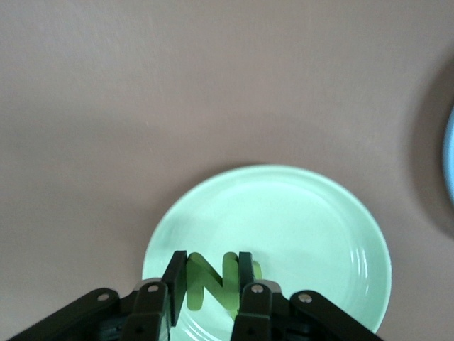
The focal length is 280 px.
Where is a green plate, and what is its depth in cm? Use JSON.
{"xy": [311, 234], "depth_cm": 23.2}
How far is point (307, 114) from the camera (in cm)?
22.1
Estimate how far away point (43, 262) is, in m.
0.246
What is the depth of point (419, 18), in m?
0.208
